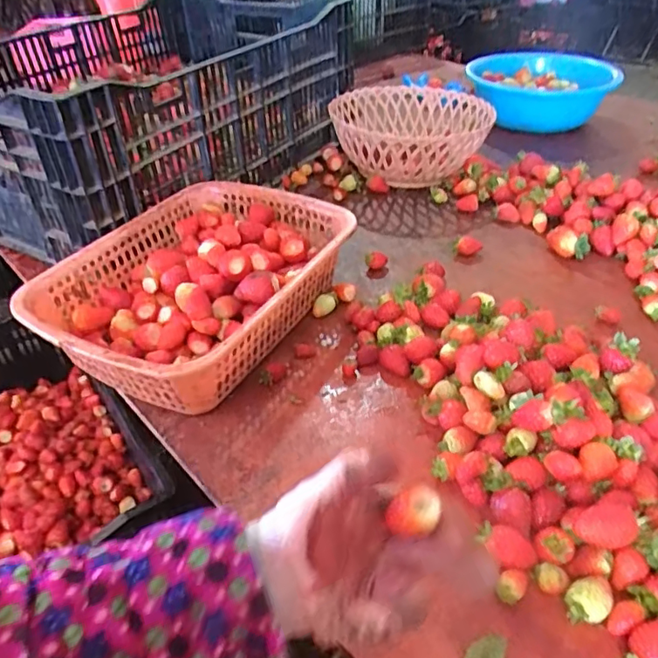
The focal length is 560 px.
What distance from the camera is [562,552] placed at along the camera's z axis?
1.249ft

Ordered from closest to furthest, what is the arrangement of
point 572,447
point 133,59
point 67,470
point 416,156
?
point 572,447, point 416,156, point 67,470, point 133,59

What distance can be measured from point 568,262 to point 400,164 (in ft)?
0.94

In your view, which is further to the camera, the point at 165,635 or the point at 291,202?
the point at 291,202

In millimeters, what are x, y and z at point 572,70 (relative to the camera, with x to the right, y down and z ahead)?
(490, -520, 1120)

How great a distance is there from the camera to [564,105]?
3.437 feet

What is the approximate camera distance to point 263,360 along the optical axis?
0.59 metres

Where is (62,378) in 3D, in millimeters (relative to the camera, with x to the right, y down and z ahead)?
(-554, 102, 1159)

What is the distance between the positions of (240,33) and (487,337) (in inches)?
34.68

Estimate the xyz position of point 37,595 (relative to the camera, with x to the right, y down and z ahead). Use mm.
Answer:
(-150, 138, 288)

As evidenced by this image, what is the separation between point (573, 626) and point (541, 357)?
23.2 centimetres

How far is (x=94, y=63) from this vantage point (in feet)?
3.23

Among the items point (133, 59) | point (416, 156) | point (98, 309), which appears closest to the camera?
point (98, 309)

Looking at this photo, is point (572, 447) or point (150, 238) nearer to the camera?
point (572, 447)

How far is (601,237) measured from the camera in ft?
2.35

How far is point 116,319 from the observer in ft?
1.97

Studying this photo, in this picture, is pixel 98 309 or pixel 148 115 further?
pixel 148 115

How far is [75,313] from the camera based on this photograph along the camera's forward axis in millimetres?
601

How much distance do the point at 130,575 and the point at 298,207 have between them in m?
0.49

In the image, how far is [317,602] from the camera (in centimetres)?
29.3

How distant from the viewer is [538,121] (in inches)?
42.14

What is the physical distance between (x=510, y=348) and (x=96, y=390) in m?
0.86

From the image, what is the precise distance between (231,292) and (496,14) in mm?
2450
